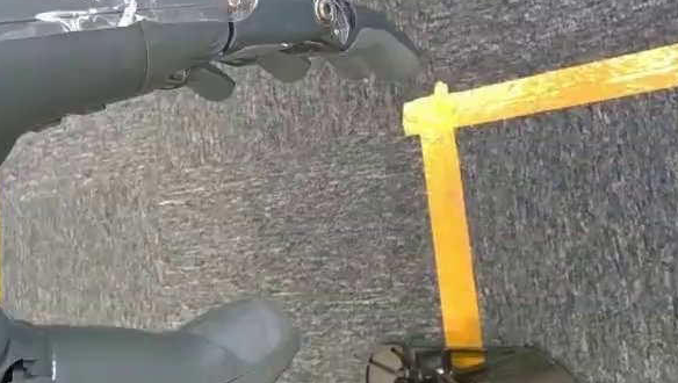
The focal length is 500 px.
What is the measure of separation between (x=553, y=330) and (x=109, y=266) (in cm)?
65.5

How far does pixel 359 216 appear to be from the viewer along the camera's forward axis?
2.052ft

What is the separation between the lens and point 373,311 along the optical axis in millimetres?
610

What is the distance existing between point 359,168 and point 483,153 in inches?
5.92

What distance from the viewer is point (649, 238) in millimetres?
503

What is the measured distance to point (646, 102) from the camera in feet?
1.678

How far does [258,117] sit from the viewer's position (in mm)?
696

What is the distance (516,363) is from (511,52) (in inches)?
13.30

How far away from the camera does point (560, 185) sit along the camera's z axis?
53.8 cm

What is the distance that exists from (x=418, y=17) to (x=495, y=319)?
366 millimetres

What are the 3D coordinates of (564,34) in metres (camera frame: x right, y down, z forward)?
(0.243, -0.170, 0.546)

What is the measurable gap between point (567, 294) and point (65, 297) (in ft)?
2.554

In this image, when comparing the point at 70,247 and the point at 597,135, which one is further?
the point at 70,247

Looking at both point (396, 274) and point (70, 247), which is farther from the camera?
point (70, 247)

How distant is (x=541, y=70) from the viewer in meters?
0.553

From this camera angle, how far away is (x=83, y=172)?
32.93 inches

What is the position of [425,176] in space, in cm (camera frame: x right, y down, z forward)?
(10.1, -1.7, 59.6)

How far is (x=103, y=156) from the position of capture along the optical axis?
81.6 cm

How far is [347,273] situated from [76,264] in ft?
1.669

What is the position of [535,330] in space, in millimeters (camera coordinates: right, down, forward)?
(206, 146, 537)
